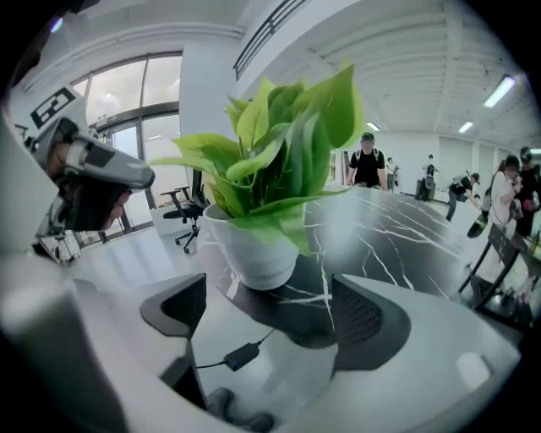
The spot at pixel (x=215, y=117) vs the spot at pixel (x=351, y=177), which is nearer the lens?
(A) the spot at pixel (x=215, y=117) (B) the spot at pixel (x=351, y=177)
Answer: (B) the spot at pixel (x=351, y=177)
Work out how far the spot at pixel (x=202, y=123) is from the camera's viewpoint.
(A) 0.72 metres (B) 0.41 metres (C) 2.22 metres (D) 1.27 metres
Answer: (C) 2.22 metres
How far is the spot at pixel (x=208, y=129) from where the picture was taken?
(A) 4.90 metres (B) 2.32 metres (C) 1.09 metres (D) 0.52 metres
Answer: (B) 2.32 metres
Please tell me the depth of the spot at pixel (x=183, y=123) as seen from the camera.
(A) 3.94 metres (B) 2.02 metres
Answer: (B) 2.02 metres
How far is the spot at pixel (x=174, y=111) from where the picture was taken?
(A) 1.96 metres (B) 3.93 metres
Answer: (A) 1.96 metres
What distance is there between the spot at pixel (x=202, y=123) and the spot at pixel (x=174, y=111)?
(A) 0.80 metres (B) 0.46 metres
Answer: (A) 0.80 metres
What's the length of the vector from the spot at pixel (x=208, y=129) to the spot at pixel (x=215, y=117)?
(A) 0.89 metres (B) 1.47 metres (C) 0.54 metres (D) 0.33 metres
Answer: (D) 0.33 metres
